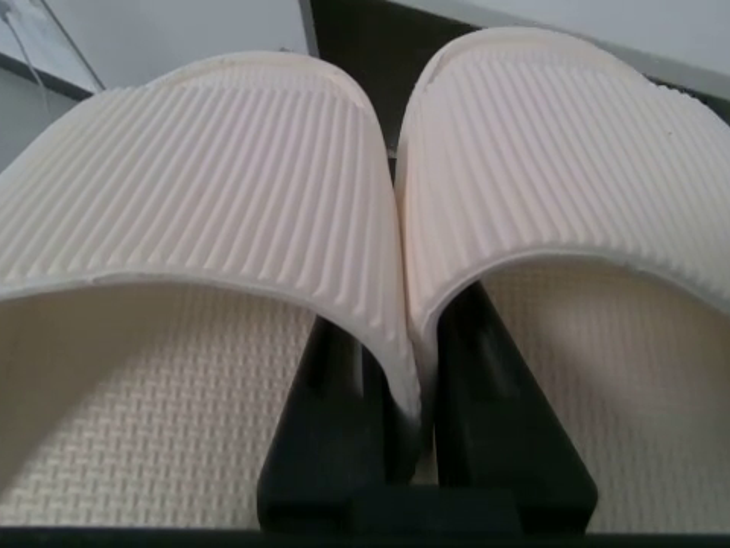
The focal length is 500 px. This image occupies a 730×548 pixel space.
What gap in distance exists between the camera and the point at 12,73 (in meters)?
1.446

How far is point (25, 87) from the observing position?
4.665 feet

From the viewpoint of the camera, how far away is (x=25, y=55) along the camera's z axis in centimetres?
131.8

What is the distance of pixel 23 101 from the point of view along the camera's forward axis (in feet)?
4.602

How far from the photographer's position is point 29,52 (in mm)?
1287

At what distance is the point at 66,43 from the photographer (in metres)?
1.115

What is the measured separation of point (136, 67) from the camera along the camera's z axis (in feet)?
3.565

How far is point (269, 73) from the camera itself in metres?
0.160
